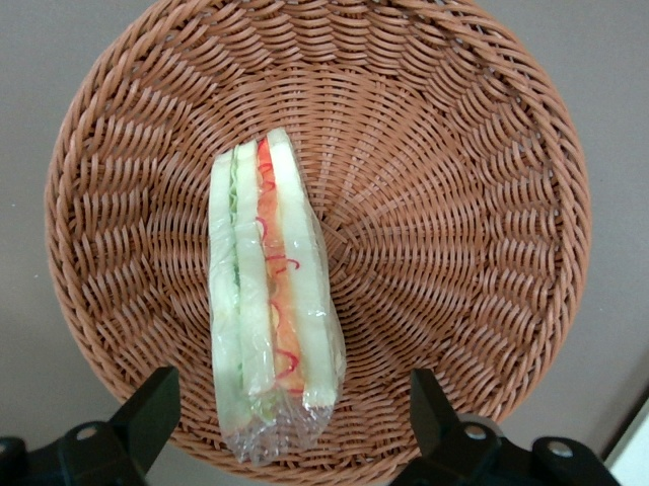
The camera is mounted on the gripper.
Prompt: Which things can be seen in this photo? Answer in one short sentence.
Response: The photo shows a wrapped sandwich in a round woven basket on a grey surface, with two black gripper fingers at the bottom edge.

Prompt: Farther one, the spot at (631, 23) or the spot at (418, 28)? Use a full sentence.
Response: Comparing how far the spot at (631, 23) and the spot at (418, 28) are from the camera, the farther is the spot at (631, 23).

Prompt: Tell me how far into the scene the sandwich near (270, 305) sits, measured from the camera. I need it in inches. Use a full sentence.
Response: In camera coordinates, the sandwich near (270, 305) has a depth of 6.6 inches.

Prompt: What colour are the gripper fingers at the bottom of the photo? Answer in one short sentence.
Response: The gripper fingers are black.

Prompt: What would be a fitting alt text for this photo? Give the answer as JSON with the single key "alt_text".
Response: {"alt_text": "A plastic-wrapped sandwich lying in a round wicker basket, seen from above between two black gripper fingers"}

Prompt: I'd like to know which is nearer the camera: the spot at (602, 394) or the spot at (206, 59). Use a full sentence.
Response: Between the spot at (602, 394) and the spot at (206, 59), the one that comes first in depth is the spot at (206, 59).

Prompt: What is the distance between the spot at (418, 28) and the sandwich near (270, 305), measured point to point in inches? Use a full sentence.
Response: The actual distance between the spot at (418, 28) and the sandwich near (270, 305) is close to 6.1 inches.

